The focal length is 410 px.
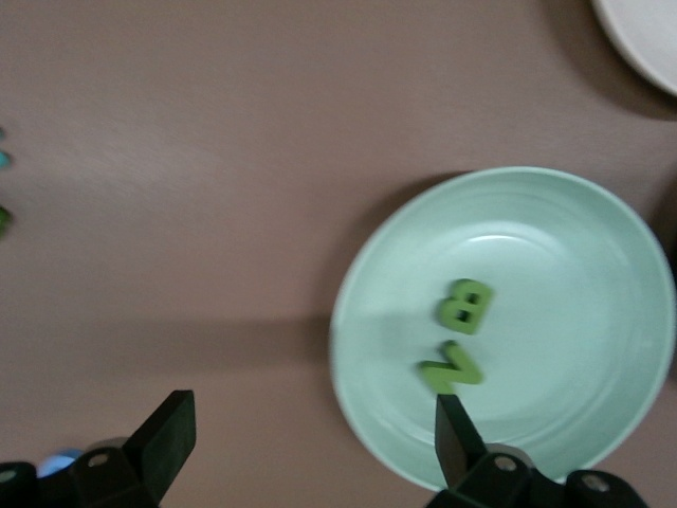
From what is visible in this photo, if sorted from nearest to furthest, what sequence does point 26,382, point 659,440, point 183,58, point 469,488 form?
point 469,488 → point 183,58 → point 26,382 → point 659,440

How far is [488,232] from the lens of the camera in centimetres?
23.8

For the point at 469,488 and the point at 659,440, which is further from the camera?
the point at 659,440

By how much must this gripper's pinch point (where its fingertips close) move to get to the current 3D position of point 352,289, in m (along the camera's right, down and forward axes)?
(0.016, -0.045, 0.064)

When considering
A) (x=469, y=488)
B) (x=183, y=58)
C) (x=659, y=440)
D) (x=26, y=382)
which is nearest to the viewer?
(x=469, y=488)

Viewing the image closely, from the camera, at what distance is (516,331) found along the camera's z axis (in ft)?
0.824

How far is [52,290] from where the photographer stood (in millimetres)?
238

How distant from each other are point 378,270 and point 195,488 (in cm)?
18.7

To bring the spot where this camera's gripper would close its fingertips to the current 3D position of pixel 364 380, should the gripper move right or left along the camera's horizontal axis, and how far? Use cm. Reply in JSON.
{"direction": "right", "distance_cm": 2.4}

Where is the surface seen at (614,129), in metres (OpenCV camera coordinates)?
(0.161, -0.076, 0.241)

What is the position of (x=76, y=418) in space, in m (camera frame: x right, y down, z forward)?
(-0.165, 0.099, 0.252)

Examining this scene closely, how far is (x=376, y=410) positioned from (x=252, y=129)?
0.584 ft

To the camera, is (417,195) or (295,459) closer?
(417,195)

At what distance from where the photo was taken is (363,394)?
24.2 centimetres

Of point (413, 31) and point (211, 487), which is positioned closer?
point (413, 31)

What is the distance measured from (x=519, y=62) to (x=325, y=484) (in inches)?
11.27

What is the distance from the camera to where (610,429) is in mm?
248

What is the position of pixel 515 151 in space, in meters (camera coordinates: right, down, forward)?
(0.102, -0.063, 0.239)

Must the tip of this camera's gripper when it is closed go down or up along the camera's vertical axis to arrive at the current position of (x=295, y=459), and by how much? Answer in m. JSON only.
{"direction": "down", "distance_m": 0.069}

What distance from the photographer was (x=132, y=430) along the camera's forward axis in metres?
0.256

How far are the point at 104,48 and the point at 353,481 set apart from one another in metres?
0.298

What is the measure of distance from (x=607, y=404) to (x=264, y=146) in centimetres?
25.9

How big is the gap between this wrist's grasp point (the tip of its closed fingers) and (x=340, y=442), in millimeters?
117

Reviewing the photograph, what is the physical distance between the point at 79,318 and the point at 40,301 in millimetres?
24

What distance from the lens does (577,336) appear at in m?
0.254

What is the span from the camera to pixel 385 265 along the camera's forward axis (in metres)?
0.233

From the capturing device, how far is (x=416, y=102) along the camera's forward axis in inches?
9.11
